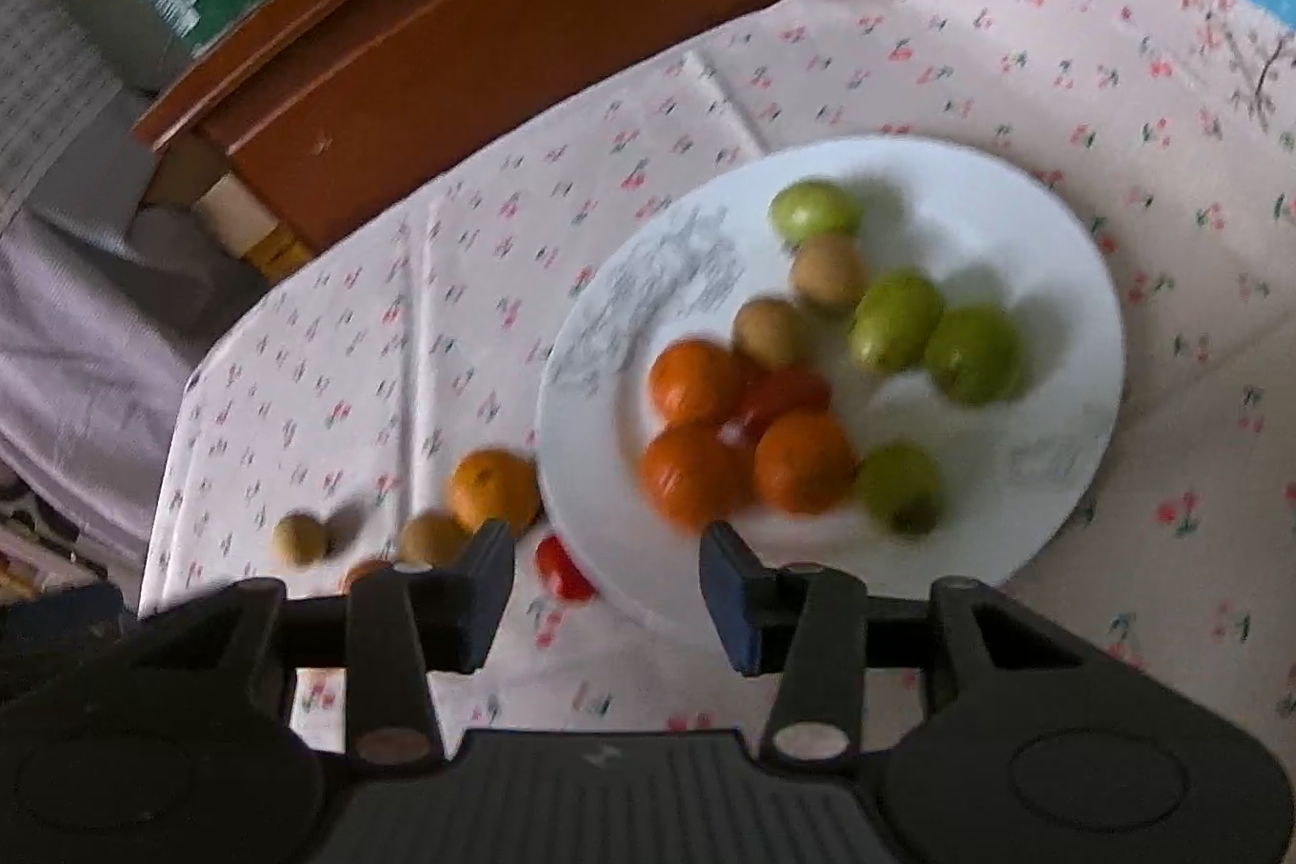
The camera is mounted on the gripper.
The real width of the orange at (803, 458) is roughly 2.9 cm.
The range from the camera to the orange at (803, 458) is 18.9 cm.
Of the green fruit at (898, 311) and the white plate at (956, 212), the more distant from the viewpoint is the white plate.
